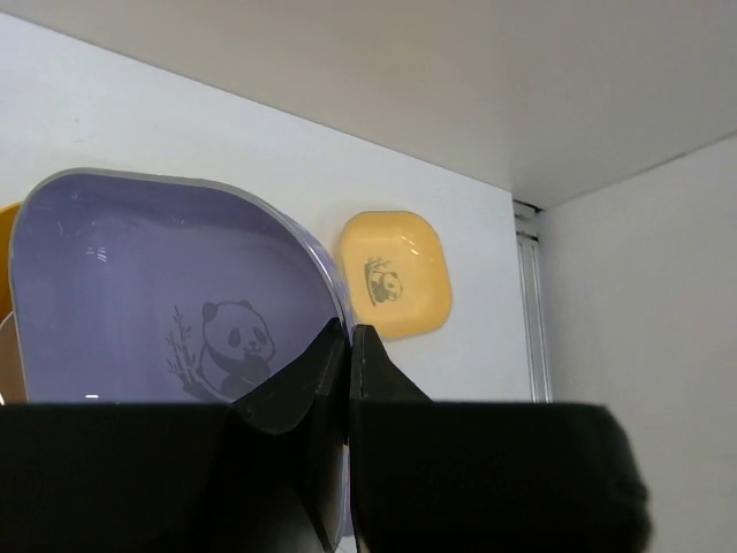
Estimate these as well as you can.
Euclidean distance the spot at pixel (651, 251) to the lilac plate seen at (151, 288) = 0.65 meters
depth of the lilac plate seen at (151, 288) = 0.17 meters
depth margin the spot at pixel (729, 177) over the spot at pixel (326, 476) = 0.46 meters
